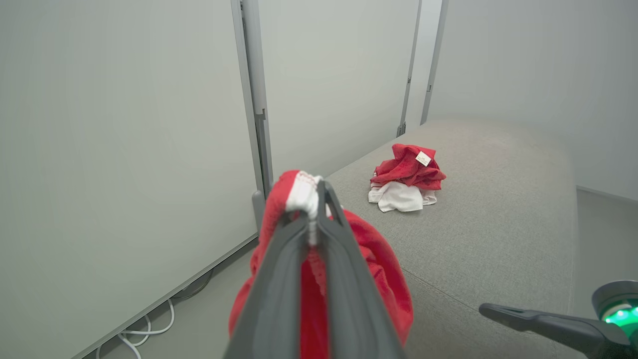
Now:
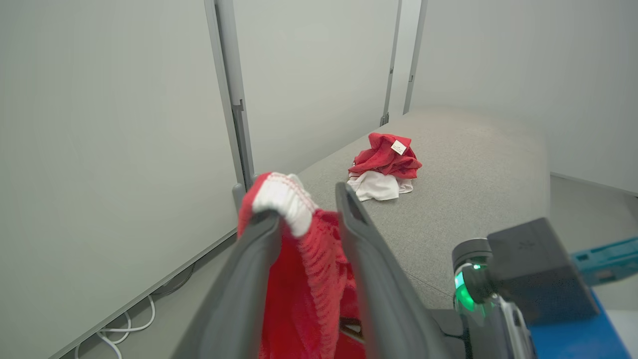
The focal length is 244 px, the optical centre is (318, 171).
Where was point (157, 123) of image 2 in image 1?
[185, 131]
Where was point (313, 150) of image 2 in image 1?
[330, 158]
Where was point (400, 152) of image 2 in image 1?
[425, 164]
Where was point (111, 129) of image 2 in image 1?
[142, 136]
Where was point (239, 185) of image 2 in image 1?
[259, 192]
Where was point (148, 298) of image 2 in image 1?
[168, 302]
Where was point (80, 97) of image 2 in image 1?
[115, 106]
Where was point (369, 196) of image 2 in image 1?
[391, 207]
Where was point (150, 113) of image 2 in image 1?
[178, 121]
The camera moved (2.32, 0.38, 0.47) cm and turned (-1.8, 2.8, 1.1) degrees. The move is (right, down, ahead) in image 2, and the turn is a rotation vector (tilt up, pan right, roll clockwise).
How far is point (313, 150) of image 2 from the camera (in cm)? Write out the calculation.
Match in image 1: (330, 158)
Lens distortion: small
With the camera's turn undone = (330, 158) rotated by (1.8, -2.8, -1.1) degrees = (318, 150)
Shift in x = 318 − 313 = 5 px, too small to triangulate
Estimated depth ≈ 107.6 cm
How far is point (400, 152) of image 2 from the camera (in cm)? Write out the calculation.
Match in image 1: (425, 164)
Lens distortion: small
With the camera's turn undone = (425, 164) rotated by (1.8, -2.8, -1.1) degrees = (411, 155)
Shift in x = 411 − 400 = 11 px
Pixels from centre = 411 − 318 = 93 px
Depth = (focal length × move right − pixels from centre × move ahead) ÷ shift = (244 × 2.32 − 93 × 0.47) ÷ 11 = (566.08 − 43.71) ÷ 11 = 522.37 ÷ 11 = 47.5 cm
